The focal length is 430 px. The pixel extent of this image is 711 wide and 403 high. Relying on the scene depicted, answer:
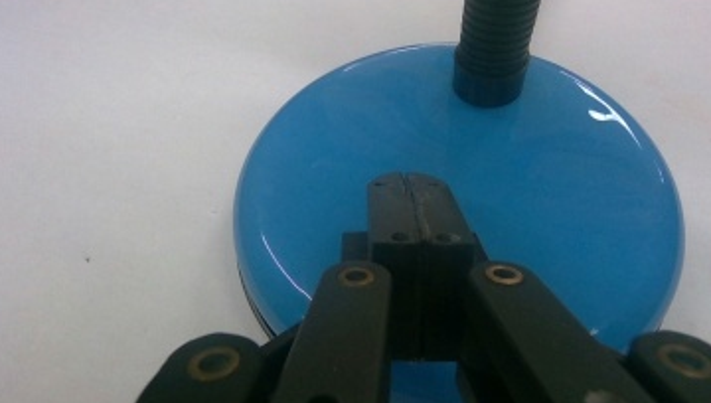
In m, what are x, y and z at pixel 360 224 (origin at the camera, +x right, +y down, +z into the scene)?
(0.002, 0.006, 0.118)

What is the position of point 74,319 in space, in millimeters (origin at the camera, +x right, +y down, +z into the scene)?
(-90, 38, 139)

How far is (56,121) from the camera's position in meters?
0.197

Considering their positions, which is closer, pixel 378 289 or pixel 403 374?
pixel 378 289

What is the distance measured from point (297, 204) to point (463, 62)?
7.0cm

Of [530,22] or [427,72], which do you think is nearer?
[530,22]

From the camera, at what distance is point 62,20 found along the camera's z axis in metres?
0.249

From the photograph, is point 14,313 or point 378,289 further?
point 14,313

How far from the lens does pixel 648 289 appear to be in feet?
0.347

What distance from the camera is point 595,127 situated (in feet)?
0.442

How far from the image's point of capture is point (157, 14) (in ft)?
0.804

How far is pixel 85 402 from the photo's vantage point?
12.3 cm

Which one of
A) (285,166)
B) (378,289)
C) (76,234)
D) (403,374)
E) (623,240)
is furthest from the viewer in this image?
(76,234)

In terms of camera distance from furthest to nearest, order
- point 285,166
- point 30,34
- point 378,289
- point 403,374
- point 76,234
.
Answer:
1. point 30,34
2. point 76,234
3. point 285,166
4. point 403,374
5. point 378,289

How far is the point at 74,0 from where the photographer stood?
0.261 metres

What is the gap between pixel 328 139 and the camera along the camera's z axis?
14.1cm

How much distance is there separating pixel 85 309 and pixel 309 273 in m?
0.081

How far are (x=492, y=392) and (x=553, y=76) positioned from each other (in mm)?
120

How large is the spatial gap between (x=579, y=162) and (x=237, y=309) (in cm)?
11.5

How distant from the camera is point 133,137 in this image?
18.7 cm

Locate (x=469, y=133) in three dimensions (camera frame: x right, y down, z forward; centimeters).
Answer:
(3.7, -2.2, 13.7)

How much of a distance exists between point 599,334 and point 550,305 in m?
0.049

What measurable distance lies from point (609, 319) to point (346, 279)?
71mm
